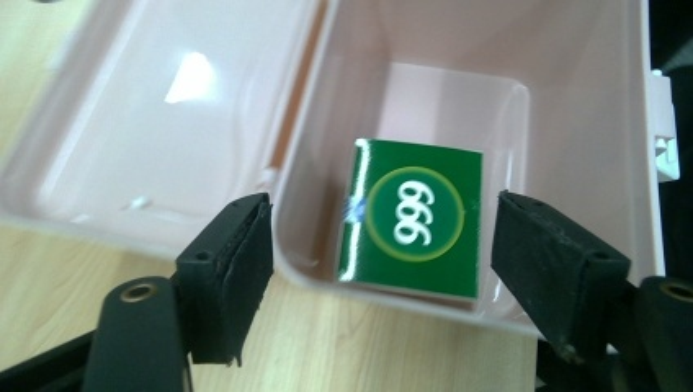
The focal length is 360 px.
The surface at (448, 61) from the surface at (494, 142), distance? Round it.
10 centimetres.
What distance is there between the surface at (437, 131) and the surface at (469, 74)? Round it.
8 centimetres.
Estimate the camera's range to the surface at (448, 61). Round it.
37 centimetres.
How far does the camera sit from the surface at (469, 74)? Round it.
38 centimetres.
